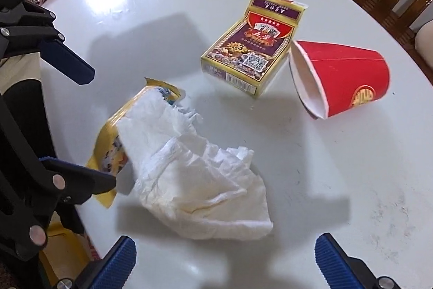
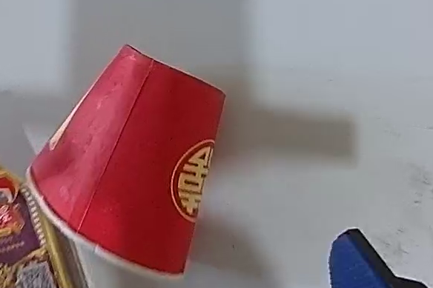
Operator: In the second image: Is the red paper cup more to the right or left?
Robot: left
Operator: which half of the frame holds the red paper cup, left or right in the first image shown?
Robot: right
